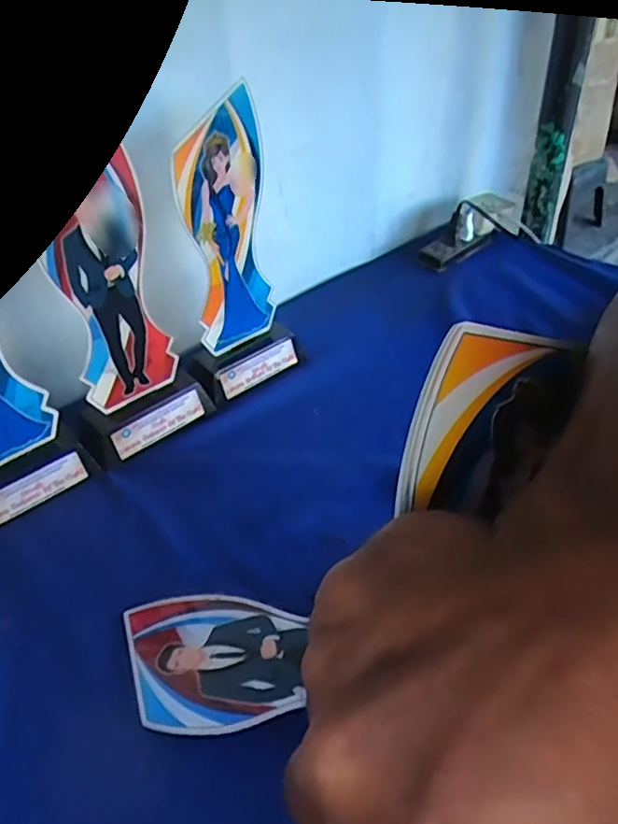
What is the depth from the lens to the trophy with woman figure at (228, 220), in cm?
63.0
